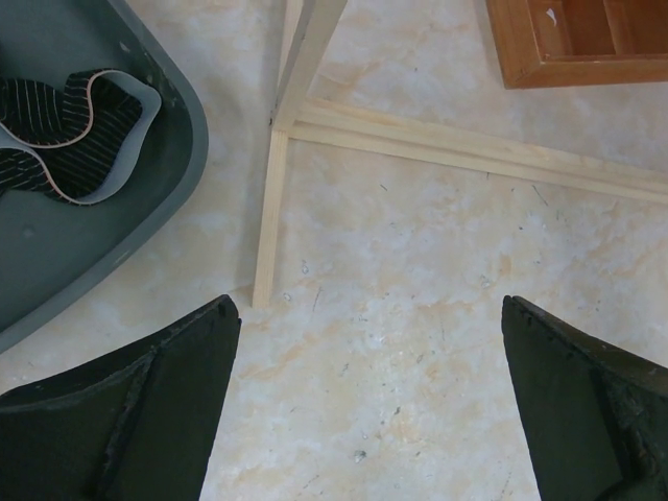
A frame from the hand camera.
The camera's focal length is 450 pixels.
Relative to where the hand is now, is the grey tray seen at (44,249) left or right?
Left
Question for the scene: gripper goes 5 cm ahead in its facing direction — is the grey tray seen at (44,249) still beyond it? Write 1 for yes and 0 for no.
1
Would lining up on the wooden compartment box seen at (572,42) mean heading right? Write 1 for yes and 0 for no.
1
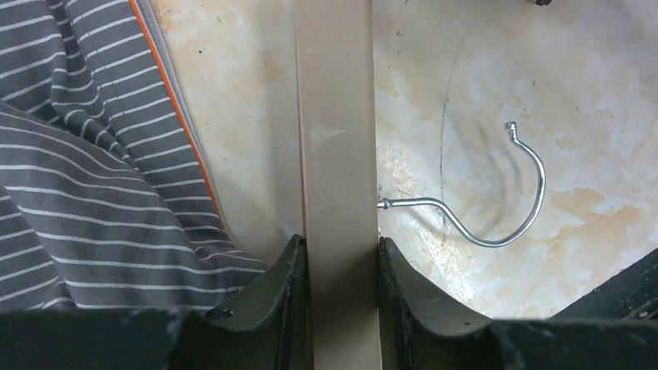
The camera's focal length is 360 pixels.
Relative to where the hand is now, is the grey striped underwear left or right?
Left
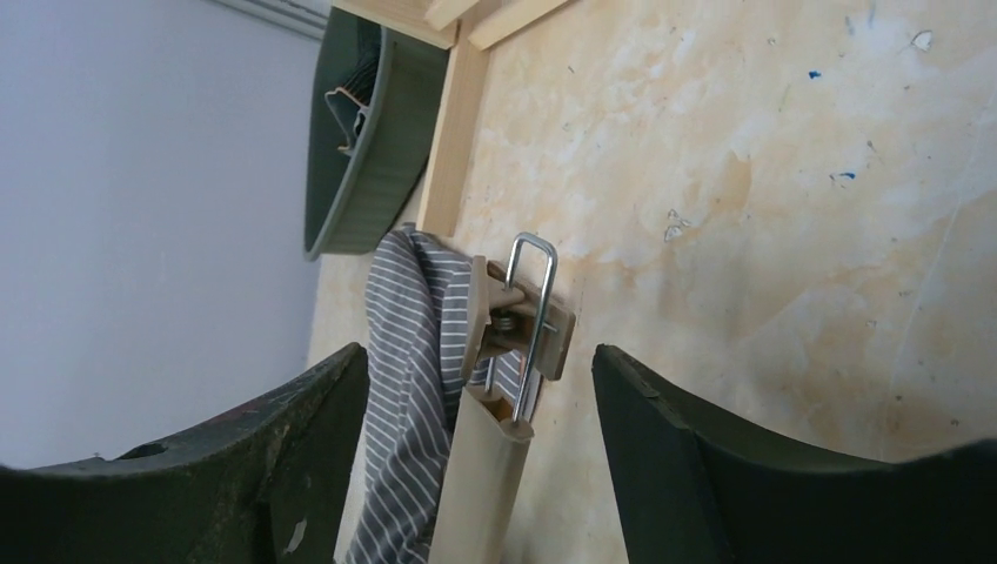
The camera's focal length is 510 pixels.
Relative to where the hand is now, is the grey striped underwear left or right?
Left
